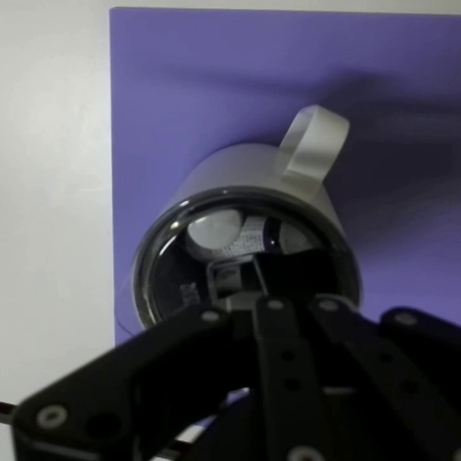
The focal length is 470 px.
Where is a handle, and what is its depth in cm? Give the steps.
Pixel: (312, 143)
Endpoints: (290, 184), (329, 111)
Apparent size = sqrt((329 - 290)^2 + (184 - 111)^2) = 83 px
Physical size: about 3.1 cm
Distance = focal length * physical size / apparent size = 470 * 3.1 / 83 = 17.6 cm
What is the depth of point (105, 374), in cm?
9.7
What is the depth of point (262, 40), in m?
0.231
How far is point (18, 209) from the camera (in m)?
0.287
